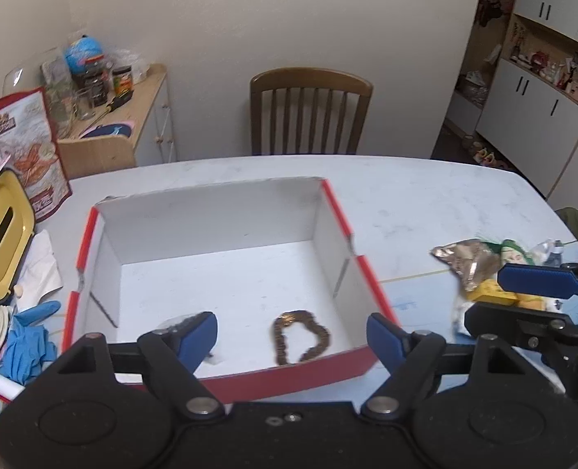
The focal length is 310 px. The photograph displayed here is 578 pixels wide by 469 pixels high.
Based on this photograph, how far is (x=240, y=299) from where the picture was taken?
0.358 meters

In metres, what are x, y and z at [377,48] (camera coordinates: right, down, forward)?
(0.350, -0.756, 1.035)

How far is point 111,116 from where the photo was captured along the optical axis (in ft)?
2.125

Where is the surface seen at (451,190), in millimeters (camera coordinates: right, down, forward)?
(336, -94, 571)

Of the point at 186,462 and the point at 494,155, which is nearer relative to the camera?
the point at 186,462

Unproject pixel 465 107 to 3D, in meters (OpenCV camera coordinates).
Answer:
(1.716, -1.263, 2.456)

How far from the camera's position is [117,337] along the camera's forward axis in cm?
30.3

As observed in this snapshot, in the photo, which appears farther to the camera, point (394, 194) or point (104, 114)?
point (104, 114)

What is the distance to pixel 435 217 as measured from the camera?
504 millimetres

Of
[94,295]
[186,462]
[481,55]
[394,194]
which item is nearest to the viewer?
[186,462]

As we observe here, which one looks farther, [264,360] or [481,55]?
[481,55]

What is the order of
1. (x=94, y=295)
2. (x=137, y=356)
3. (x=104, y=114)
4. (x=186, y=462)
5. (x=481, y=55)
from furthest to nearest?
(x=481, y=55) > (x=104, y=114) > (x=94, y=295) > (x=137, y=356) > (x=186, y=462)

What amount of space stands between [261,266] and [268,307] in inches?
2.38

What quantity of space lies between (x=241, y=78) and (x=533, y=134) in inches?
87.54

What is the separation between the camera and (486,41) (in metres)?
2.054

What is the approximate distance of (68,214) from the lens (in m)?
0.436

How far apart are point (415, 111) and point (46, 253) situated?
4.851 ft

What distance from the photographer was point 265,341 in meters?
0.323

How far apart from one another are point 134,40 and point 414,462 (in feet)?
3.925

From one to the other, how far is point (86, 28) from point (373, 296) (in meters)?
1.190

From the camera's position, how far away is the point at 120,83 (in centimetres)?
72.2

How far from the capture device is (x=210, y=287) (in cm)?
36.6

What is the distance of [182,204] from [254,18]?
897 millimetres
